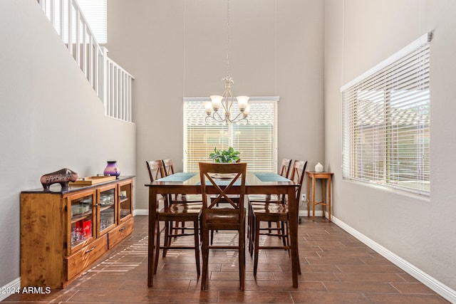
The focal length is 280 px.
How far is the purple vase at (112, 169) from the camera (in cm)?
334.2
